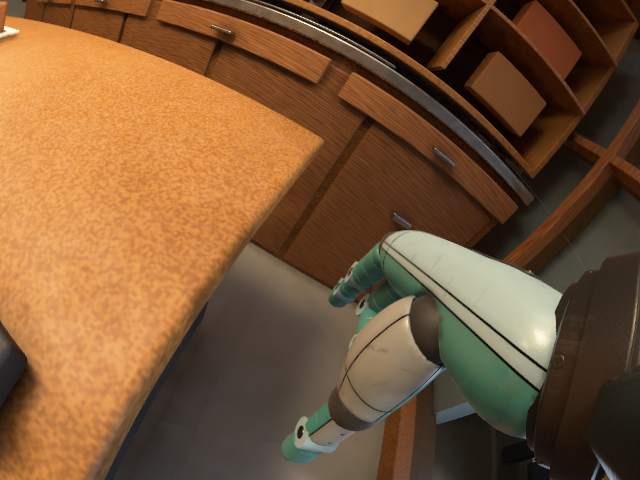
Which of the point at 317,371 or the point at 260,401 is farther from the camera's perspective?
the point at 317,371

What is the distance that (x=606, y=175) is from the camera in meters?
0.637

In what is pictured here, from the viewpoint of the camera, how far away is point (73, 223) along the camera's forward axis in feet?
0.541

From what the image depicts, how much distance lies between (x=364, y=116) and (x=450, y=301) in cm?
111.2

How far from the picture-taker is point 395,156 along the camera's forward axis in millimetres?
1095

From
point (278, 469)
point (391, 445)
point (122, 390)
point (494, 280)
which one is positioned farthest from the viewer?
point (391, 445)

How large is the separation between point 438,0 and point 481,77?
0.538m

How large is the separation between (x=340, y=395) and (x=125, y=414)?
5.88 inches

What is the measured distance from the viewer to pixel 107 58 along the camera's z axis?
1.292 feet

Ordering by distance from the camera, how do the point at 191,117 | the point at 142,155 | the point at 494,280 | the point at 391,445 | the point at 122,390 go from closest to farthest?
the point at 494,280
the point at 122,390
the point at 142,155
the point at 191,117
the point at 391,445

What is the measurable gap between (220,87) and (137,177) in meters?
0.429

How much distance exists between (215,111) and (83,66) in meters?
0.394

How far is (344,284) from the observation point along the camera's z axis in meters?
0.203

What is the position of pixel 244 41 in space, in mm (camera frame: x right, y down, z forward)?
(-334, -878, 883)

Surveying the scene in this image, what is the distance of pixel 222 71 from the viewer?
1011mm

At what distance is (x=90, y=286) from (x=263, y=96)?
115.2cm

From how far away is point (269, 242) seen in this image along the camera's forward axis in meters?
1.564

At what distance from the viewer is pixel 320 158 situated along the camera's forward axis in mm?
1186

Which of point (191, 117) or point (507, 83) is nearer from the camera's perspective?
point (191, 117)

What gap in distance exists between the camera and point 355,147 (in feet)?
3.752

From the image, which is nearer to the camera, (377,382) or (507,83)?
(377,382)

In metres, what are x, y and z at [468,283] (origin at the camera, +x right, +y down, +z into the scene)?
(0.045, 0.013, 0.070)

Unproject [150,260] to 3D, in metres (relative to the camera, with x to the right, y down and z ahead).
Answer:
(-0.149, 0.018, 0.194)
